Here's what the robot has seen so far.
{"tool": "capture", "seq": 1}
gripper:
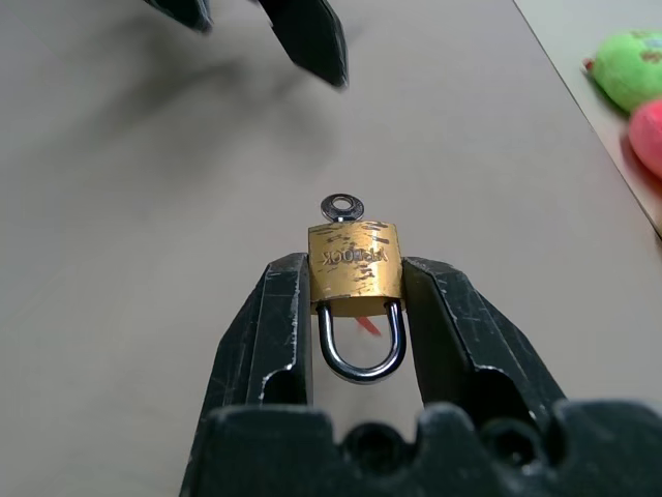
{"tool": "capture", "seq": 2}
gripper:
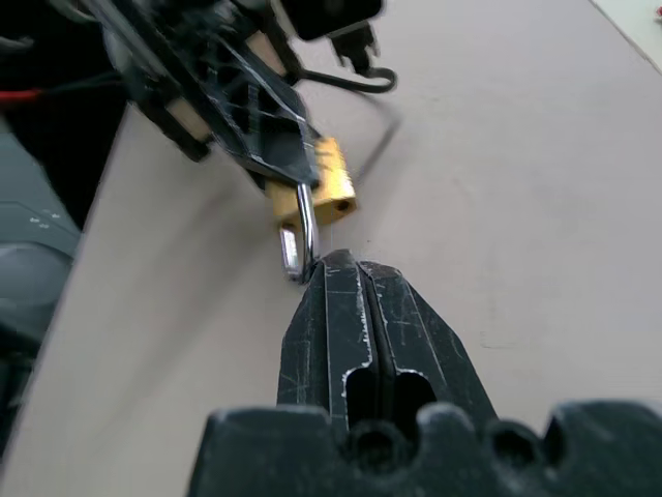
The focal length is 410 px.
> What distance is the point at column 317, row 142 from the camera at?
11.5 centimeters.
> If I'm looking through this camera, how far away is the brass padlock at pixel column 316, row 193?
10.7 centimeters.
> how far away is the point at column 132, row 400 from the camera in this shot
18.1 centimeters.
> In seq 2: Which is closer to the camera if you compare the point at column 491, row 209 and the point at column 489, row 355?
The point at column 489, row 355.
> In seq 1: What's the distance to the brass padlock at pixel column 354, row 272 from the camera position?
9.7 centimeters.
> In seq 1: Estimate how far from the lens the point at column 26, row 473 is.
11.1 centimeters.
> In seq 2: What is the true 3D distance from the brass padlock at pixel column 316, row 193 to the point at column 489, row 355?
12.5 centimeters.
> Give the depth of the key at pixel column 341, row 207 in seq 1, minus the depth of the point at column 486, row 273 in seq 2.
-7.3 centimeters.
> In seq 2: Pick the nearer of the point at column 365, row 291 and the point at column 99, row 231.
The point at column 365, row 291.
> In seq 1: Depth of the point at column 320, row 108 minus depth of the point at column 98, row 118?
3.6 centimeters.
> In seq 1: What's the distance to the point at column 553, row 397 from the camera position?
6.0 centimeters.
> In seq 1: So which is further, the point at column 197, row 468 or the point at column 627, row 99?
The point at column 627, row 99.
